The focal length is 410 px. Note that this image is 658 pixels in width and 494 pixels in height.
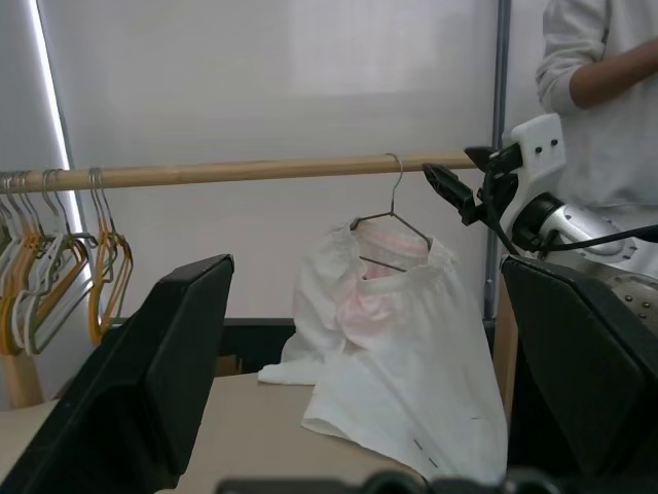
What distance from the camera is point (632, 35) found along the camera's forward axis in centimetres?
74.4

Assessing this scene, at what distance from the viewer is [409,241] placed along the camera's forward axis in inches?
26.26

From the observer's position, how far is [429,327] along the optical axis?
60.4 cm

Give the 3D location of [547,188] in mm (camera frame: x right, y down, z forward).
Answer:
(195, -53, 362)

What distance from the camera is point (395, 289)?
64.4 centimetres

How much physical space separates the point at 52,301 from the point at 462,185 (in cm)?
57.0

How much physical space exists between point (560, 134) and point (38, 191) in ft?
2.172

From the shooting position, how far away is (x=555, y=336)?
0.273 feet

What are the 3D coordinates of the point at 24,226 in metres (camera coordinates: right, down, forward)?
(-0.459, -0.031, 0.603)

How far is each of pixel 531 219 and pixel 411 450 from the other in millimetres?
311

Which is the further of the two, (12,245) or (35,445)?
(12,245)

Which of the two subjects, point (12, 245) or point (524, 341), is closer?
point (524, 341)

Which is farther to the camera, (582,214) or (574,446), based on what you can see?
(582,214)

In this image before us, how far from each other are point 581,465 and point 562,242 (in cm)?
31.1

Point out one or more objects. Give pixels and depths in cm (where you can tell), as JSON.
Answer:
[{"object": "shorts", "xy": [401, 351], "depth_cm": 60.2}, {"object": "wire hanger", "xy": [392, 212]}, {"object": "wooden rail", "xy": [258, 170]}]

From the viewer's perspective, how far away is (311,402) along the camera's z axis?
0.558m

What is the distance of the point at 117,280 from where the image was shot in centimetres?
72.3

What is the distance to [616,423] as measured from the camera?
0.066 meters
